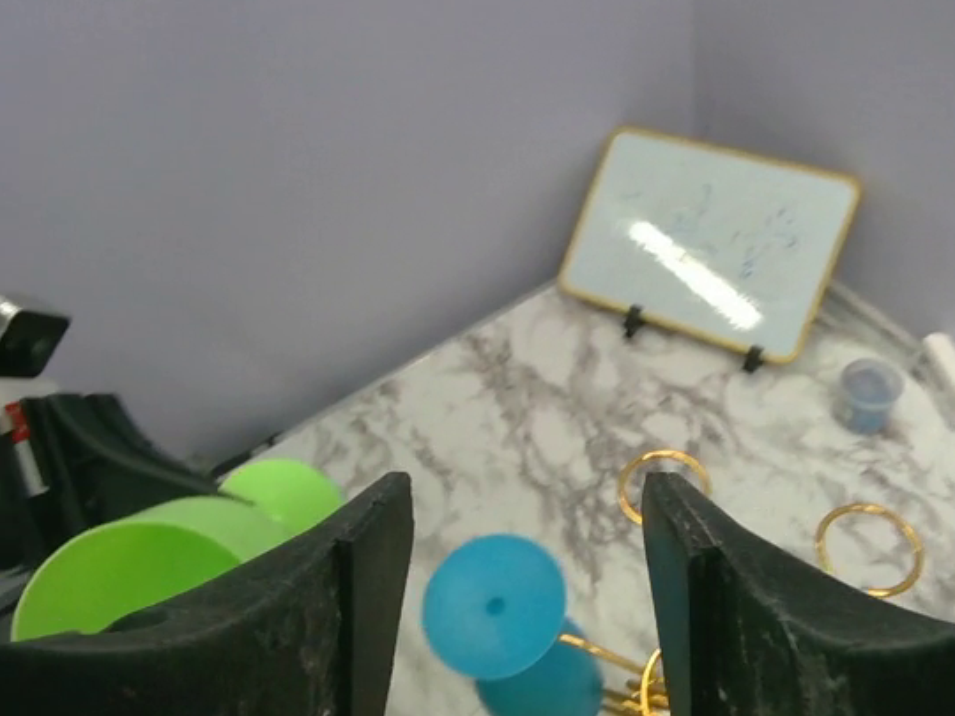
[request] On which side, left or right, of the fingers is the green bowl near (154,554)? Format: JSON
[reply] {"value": "left"}
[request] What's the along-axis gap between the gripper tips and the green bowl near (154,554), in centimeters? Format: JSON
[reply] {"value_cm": 2.8}
